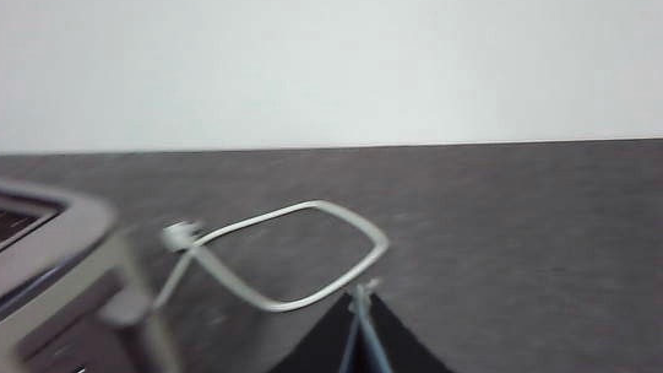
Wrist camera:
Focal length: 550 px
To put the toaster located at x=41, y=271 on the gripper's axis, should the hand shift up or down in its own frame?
down
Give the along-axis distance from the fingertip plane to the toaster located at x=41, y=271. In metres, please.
0.176
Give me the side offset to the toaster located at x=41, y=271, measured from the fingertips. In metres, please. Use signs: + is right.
-0.194
